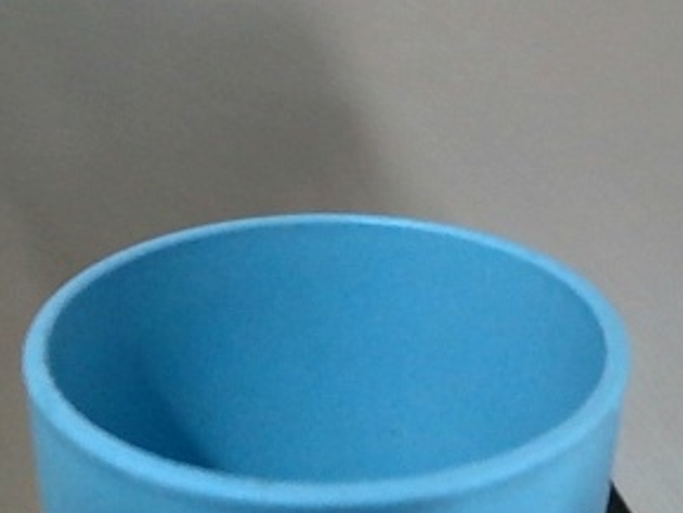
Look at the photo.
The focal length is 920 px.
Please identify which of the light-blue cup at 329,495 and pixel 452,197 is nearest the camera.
light-blue cup at 329,495
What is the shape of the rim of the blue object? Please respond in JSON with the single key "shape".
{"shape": "round"}
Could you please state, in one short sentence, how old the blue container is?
The age of the container cannot be determined from the photo.
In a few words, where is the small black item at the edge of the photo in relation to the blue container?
Next to the blue container, on its right.
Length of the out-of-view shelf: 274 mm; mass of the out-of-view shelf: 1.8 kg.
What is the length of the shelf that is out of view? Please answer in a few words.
274 mm
